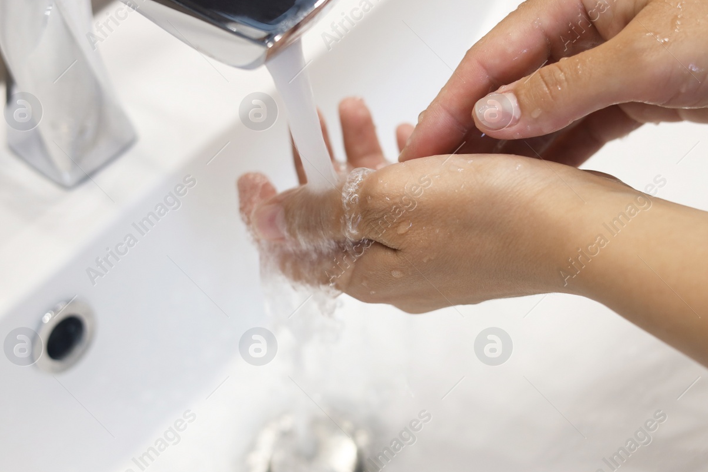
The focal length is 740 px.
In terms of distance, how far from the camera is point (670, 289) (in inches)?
12.8

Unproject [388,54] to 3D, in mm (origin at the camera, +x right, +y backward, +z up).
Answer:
(28, -607, 150)

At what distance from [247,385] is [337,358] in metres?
0.07

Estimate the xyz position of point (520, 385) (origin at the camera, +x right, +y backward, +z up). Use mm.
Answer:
(121, -538, -109)

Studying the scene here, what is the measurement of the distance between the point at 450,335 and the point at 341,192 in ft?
0.60

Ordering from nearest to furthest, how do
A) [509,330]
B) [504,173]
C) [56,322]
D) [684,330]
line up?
1. [684,330]
2. [504,173]
3. [56,322]
4. [509,330]

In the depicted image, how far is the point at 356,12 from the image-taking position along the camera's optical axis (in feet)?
1.85

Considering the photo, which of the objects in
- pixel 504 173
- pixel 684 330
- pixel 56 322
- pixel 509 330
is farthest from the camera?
pixel 509 330

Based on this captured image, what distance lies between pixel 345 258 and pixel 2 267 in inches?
8.3

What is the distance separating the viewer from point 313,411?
57 centimetres

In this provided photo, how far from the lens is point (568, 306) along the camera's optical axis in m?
0.57

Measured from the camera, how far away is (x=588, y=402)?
51cm

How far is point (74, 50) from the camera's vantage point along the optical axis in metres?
0.44

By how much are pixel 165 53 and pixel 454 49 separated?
10.1 inches

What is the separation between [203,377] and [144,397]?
0.05 metres

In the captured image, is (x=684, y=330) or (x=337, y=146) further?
(x=337, y=146)

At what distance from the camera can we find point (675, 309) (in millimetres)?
323

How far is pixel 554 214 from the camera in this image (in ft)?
1.23

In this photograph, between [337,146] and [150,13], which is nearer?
[150,13]

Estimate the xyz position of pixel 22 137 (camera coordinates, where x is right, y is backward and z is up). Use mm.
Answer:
(-220, -498, 65)

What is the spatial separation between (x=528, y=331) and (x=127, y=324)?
0.96 ft

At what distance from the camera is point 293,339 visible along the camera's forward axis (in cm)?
58

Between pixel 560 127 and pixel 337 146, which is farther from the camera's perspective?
pixel 337 146
